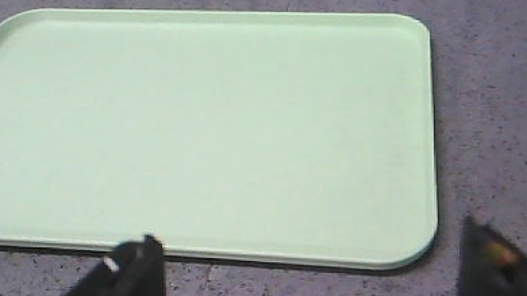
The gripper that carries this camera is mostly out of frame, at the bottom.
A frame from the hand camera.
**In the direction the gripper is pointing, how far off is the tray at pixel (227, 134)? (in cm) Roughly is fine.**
~32 cm

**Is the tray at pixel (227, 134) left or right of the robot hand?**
left

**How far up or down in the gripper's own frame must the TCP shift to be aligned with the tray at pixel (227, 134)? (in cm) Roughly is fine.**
down: 11 cm

